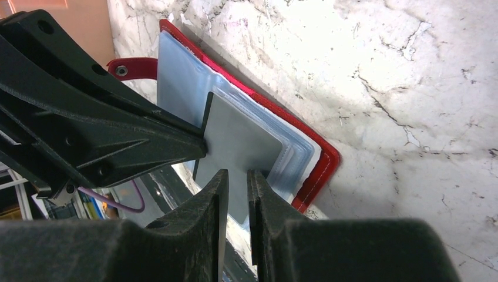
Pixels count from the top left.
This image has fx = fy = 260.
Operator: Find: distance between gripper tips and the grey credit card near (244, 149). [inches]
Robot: approximately 0.6 in
